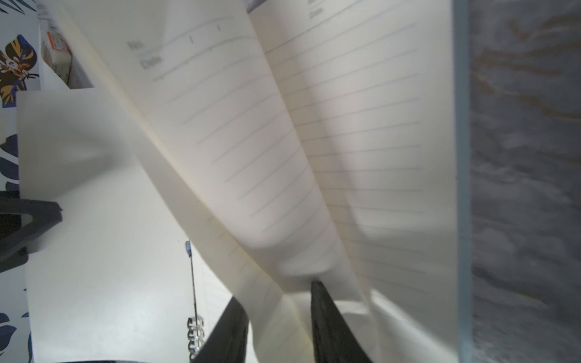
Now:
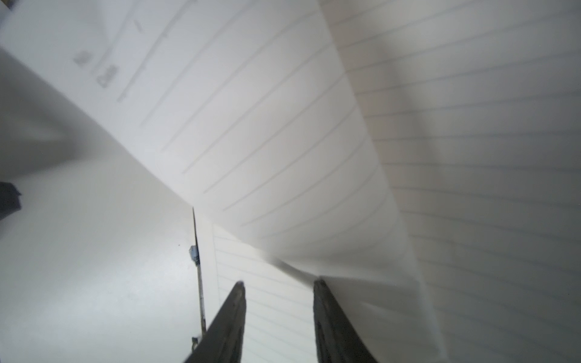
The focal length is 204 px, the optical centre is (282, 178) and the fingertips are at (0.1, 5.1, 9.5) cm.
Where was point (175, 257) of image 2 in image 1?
[174, 252]
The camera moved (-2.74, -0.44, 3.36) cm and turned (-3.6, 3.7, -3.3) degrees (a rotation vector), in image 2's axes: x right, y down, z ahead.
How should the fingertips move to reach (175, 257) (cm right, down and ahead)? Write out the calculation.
Same point in image 1: (174, 252)
Lens distortion: small, but non-square pixels can throw off triangulation
Depth by eye: about 15.1 cm
Right of the camera: about -7.9 cm
Down from the camera: about 5.5 cm
From the fingertips = (right, down, depth) - fingertips = (-7.9, 5.5, 15.1) - (0.1, 5.1, 9.5) = (-8.0, 0.4, 5.6) cm
Between the fingers? no
